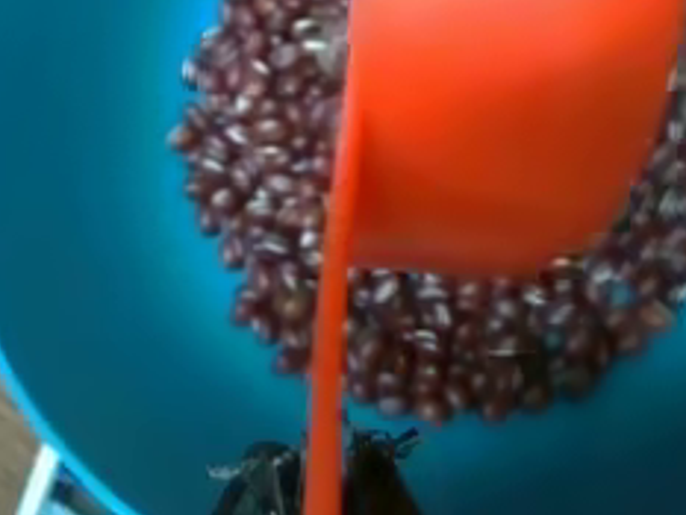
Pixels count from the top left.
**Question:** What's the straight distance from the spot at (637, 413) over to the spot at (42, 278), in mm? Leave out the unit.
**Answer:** 113

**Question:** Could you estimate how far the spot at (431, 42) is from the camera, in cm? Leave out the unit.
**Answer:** 9.1

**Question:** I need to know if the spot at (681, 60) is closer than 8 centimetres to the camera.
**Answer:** No

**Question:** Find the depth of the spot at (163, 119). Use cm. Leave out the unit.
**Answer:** 21.3

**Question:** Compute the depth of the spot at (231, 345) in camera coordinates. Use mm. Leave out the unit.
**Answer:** 206

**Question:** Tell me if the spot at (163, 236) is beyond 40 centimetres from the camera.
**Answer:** No

